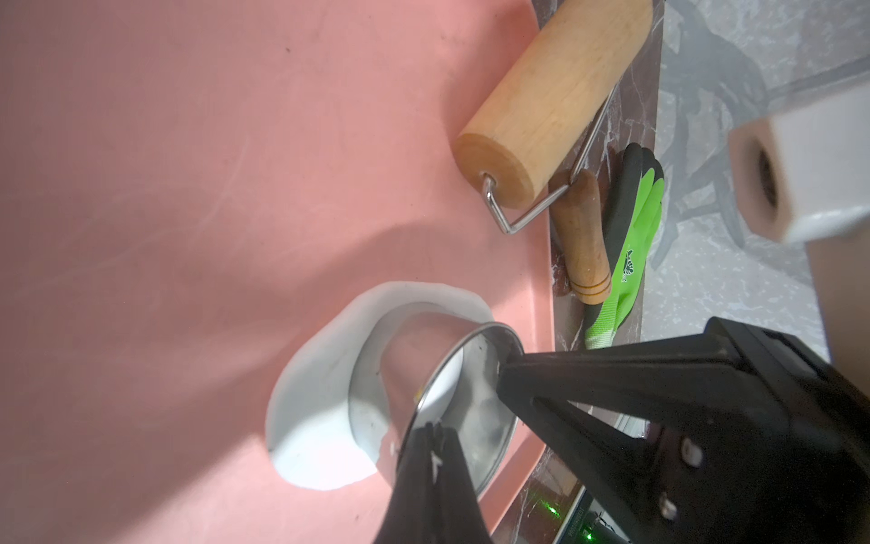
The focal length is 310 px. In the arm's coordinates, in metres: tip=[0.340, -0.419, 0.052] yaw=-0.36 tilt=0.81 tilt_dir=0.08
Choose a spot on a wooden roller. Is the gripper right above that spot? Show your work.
Wooden roller: pixel (514, 142)
Going straight down, the gripper lands at: (367, 394)
Gap right in the picture ~ 0.041 m
Gap up in the picture ~ 0.090 m
Picture right, in the arm's axes = (cos(yaw), sin(yaw)) = (cos(-0.36), sin(-0.36)) = (0.936, -0.352)
Picture up, in the arm's axes = (-sin(yaw), cos(yaw)) = (0.352, 0.936)
Move = gap right * picture right + gap up * picture up = 0.041 * (0.936, -0.352) + 0.090 * (0.352, 0.936) = (0.070, 0.070) m
Goal = tip + move = (0.340, -0.419) + (0.070, 0.070) = (0.410, -0.349) m
Distance to move = sqrt(0.070**2 + 0.070**2) = 0.099 m
Lined up (within 0.02 m)? 0.099 >= 0.02, so no
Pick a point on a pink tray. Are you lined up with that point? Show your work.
Pink tray: pixel (231, 174)
Going straight down, the gripper lands at: (367, 394)
Gap right in the picture ~ -0.040 m
Gap up in the picture ~ 0.076 m
Picture right, in the arm's axes = (cos(yaw), sin(yaw)) = (cos(-0.36), sin(-0.36)) = (0.936, -0.352)
Picture up, in the arm's axes = (-sin(yaw), cos(yaw)) = (0.352, 0.936)
Move = gap right * picture right + gap up * picture up = -0.040 * (0.936, -0.352) + 0.076 * (0.352, 0.936) = (-0.011, 0.085) m
Goal = tip + move = (0.340, -0.419) + (-0.011, 0.085) = (0.329, -0.334) m
Distance to move = sqrt((-0.011)**2 + 0.085**2) = 0.086 m
Lined up (within 0.02 m)? 0.086 >= 0.02, so no
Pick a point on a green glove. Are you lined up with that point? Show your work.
Green glove: pixel (641, 167)
Going straight down, the gripper lands at: (367, 394)
Gap right in the picture ~ 0.288 m
Gap up in the picture ~ 0.109 m
Picture right, in the arm's axes = (cos(yaw), sin(yaw)) = (cos(-0.36), sin(-0.36)) = (0.936, -0.352)
Picture up, in the arm's axes = (-sin(yaw), cos(yaw)) = (0.352, 0.936)
Move = gap right * picture right + gap up * picture up = 0.288 * (0.936, -0.352) + 0.109 * (0.352, 0.936) = (0.308, 0.001) m
Goal = tip + move = (0.340, -0.419) + (0.308, 0.001) = (0.648, -0.418) m
Distance to move = sqrt(0.308**2 + 0.001**2) = 0.308 m
Lined up (within 0.02 m)? 0.308 >= 0.02, so no
